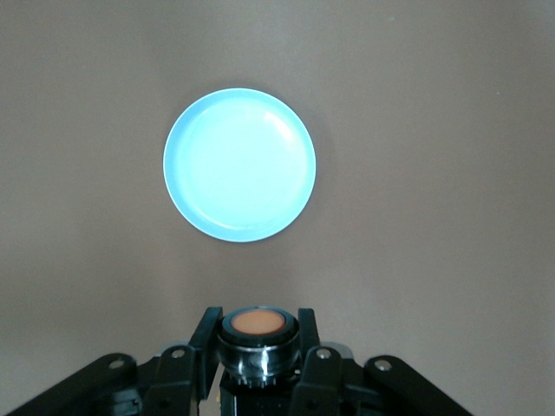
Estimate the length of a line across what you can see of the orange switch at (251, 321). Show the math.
Real size ~ 2.3 cm
Edge pixels: (231, 321), (284, 321)
Apparent size = 284 - 231 = 53 px
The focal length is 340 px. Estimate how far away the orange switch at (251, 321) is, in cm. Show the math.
Depth = focal length * real size / apparent size = 340 * 2.3 / 53 = 14.8 cm
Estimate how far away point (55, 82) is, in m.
0.41
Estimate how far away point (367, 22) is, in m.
0.41
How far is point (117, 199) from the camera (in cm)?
43.2
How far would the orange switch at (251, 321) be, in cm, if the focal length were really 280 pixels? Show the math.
Depth = focal length * real size / apparent size = 280 * 2.3 / 53 = 12.2 cm
